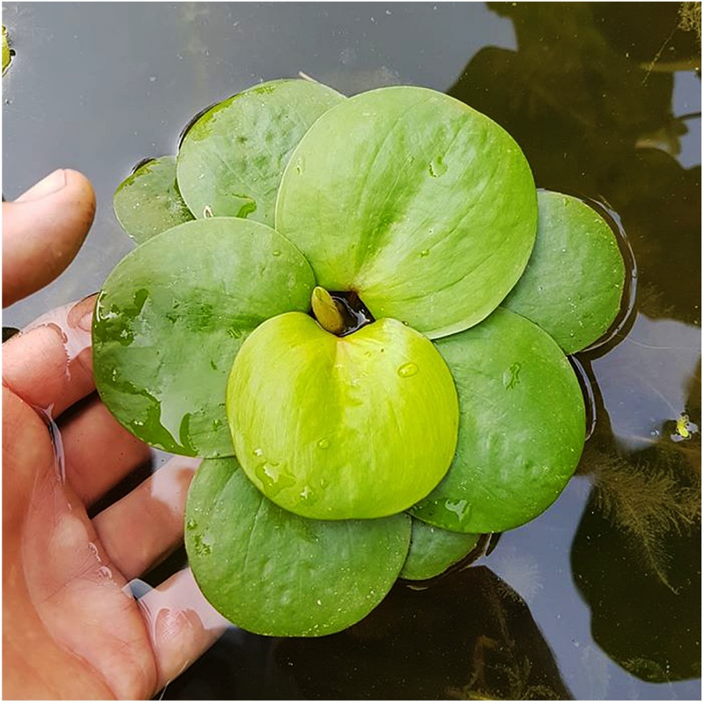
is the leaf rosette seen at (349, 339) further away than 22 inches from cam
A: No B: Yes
A
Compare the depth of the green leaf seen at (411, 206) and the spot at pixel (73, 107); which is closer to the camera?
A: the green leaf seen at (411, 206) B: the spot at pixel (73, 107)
A
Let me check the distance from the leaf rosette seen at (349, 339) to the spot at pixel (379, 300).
0.5 inches
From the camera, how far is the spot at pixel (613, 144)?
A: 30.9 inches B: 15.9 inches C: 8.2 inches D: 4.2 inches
B
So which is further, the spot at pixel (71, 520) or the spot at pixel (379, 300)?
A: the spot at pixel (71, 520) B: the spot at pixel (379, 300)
A
